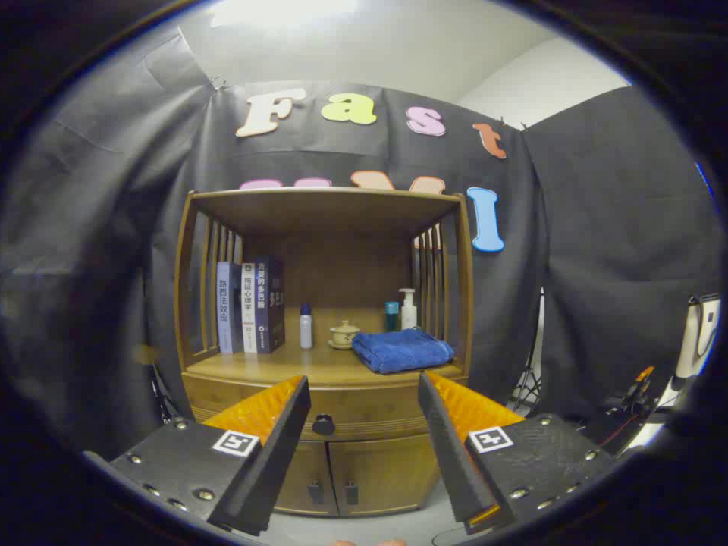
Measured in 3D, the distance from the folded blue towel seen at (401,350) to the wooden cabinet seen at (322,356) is 21 centimeters.
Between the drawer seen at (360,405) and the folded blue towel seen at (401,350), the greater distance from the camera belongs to the folded blue towel.
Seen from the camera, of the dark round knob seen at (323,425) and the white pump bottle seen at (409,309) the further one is the white pump bottle.
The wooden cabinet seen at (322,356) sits 54 centimeters from the camera.
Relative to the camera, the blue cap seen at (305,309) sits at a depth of 63 centimeters.
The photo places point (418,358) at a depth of 43 centimeters.
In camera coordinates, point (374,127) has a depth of 89 centimeters.
